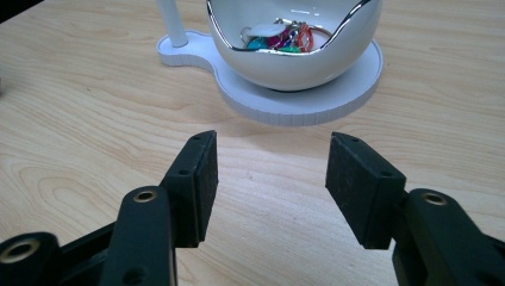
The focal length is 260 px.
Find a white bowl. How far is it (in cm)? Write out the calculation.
Position in the image: (281, 70)
Edges: (216, 45), (367, 45)
Size in the image = 367 - 216 = 151 px
Physical size ~ 11.5 cm
Depth = focal length * physical size / size in the image = 260 * 11.5 / 151 = 19.8 cm
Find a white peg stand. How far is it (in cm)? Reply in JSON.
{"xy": [312, 106], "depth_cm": 21.9}
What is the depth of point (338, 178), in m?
0.095
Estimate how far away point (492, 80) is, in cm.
23.0
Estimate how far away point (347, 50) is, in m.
0.180
